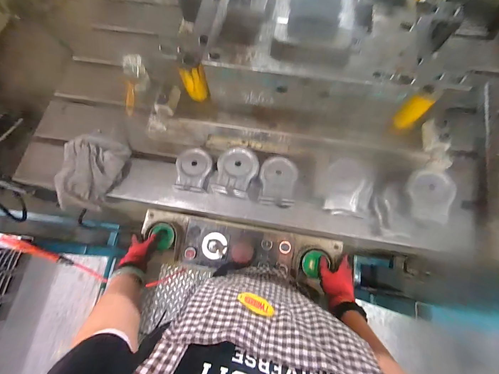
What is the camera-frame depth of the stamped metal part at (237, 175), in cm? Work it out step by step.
Opposite edges: (242, 147), (230, 195)
True size across the view ≈ 12.3 cm
Size in pixels = √((242 - 230)² + (195 - 147)²) = 49 px
Focal length ≈ 240 px
Depth = focal length × true size / size in pixels = 240 × 12.3 / 49 = 60.2 cm
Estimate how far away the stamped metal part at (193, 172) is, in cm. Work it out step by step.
Opposite edges: (193, 148), (193, 191)
True size across the view ≈ 11.3 cm
Size in pixels = 191 - 148 = 43 px
Depth = focal length × true size / size in pixels = 240 × 11.3 / 43 = 63.1 cm
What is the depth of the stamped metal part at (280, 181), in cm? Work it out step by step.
Opposite edges: (278, 156), (278, 206)
True size across the view ≈ 13.0 cm
Size in pixels = 206 - 156 = 50 px
Depth = focal length × true size / size in pixels = 240 × 13.0 / 50 = 62.4 cm
